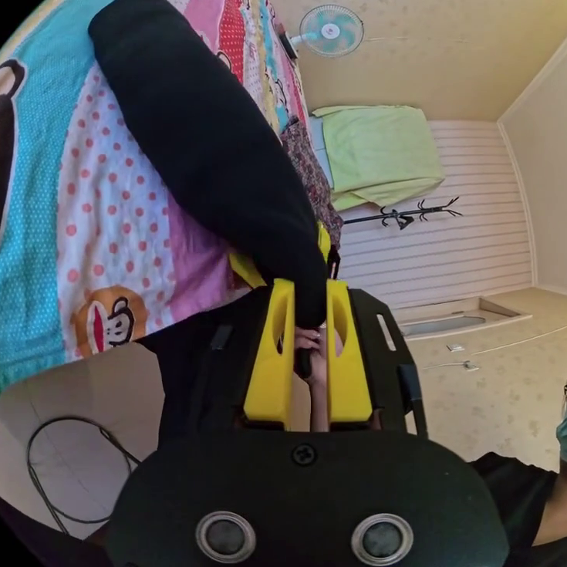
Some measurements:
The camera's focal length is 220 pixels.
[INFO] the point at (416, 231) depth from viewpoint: 1.87 m.
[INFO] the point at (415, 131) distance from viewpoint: 1.48 m.
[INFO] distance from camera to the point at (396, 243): 1.96 m.
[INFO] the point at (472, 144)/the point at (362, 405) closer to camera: The point at (362, 405).
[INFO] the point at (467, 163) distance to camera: 1.52 m.
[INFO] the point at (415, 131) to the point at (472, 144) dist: 0.77 m.
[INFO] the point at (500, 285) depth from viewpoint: 1.63 m.
